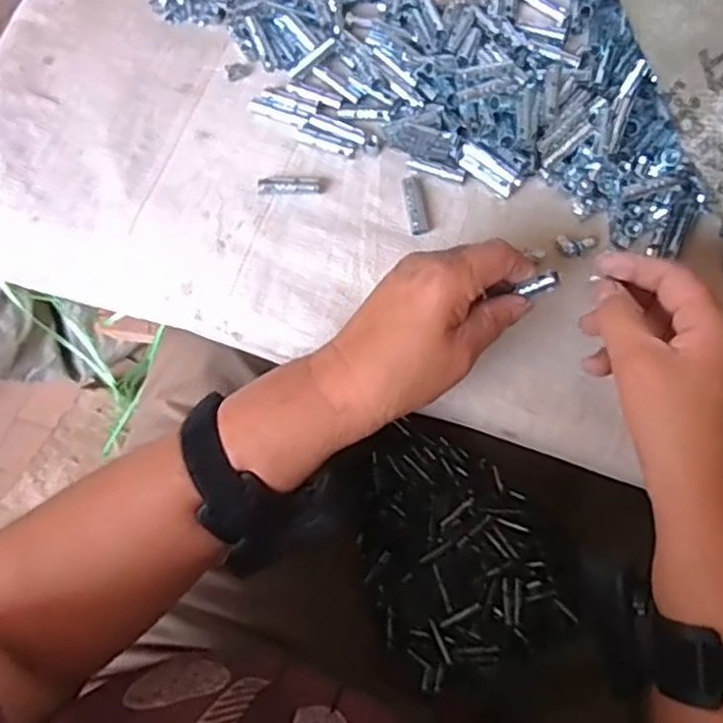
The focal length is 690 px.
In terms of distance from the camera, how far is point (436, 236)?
0.456 meters

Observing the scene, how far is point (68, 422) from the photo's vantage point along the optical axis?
888 mm

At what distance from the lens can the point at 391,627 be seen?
694 millimetres

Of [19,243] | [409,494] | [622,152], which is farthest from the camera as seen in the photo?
[409,494]

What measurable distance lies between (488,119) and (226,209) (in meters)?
0.190

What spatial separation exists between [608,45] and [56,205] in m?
0.402

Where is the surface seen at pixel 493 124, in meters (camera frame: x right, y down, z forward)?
(0.092, -0.166, 0.454)

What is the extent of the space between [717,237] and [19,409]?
2.791 feet

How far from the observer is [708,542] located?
0.331 metres

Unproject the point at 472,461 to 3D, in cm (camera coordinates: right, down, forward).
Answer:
(12.0, 10.2, 74.6)

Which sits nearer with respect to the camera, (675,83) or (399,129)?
(675,83)

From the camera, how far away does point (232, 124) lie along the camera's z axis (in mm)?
479

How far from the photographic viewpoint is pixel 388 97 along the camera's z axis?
0.458 meters

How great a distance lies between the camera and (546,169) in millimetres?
453

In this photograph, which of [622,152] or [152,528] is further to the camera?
[622,152]

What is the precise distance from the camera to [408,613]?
693mm

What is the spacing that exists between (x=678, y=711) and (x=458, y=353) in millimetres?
199

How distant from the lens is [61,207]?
468mm

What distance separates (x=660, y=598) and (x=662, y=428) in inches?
3.23

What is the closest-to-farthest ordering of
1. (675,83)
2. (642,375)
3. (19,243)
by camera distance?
(642,375), (675,83), (19,243)

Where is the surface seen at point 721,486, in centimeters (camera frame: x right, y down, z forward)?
(17.5, 6.0, 33.0)

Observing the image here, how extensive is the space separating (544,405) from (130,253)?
0.288m

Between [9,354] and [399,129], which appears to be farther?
[9,354]
